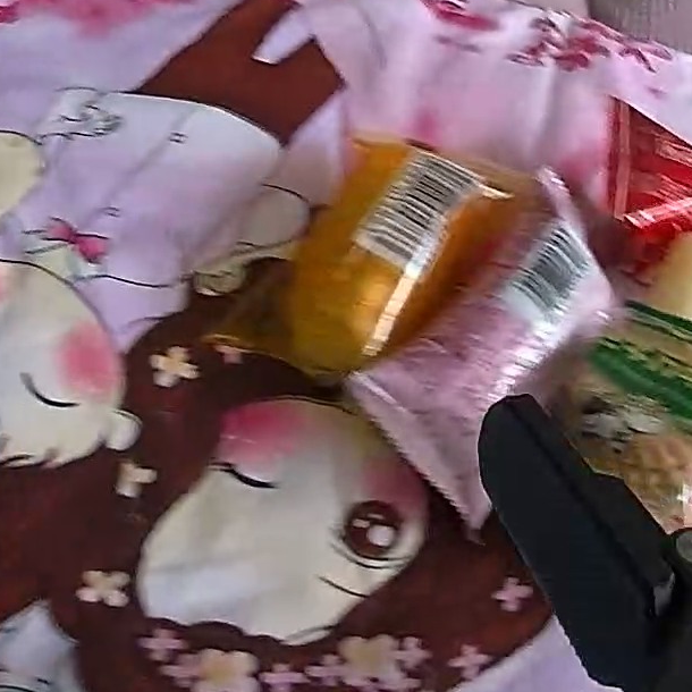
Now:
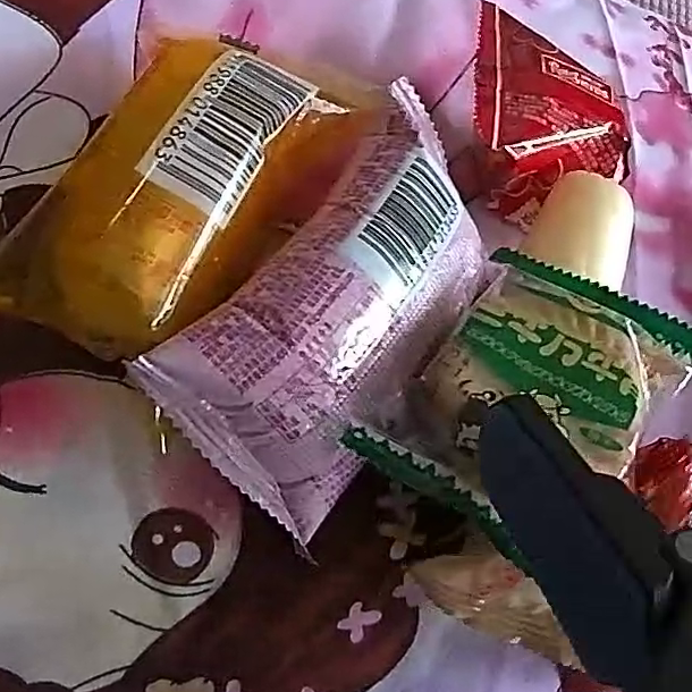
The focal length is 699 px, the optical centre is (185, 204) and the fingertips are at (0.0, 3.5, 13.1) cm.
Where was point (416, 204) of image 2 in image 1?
[558, 263]
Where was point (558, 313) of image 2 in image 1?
[662, 339]
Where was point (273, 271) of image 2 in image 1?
[451, 313]
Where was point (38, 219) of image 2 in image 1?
[272, 282]
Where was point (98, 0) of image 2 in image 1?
[307, 112]
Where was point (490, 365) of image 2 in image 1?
[608, 374]
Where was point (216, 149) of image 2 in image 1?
[410, 224]
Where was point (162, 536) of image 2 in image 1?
[364, 521]
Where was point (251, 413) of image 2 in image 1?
[438, 416]
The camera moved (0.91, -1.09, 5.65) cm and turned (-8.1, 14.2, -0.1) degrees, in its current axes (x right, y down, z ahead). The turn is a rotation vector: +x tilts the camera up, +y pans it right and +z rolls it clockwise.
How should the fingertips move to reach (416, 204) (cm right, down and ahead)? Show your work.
Same point in image 1: (558, 263)
Lens distortion: too large to triangulate
Estimated depth ≈ 15.6 cm
Right of the camera ≈ 5.4 cm
Down from the camera ≈ 0.0 cm
Offset = (right, down, depth) − fingertips = (5.4, 0.0, 15.6) − (0.0, 3.5, 13.1) = (5.4, -3.5, 2.5) cm
Between the fingers? no
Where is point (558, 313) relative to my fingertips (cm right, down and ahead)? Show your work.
Same point in image 1: (662, 339)
Lens distortion: too large to triangulate
Estimated depth ≈ 13.8 cm
Right of the camera ≈ 8.3 cm
Down from the camera ≈ 2.4 cm
Offset = (right, down, depth) − fingertips = (8.3, 2.4, 13.8) − (0.0, 3.5, 13.1) = (8.3, -1.1, 0.7) cm
Between the fingers? no
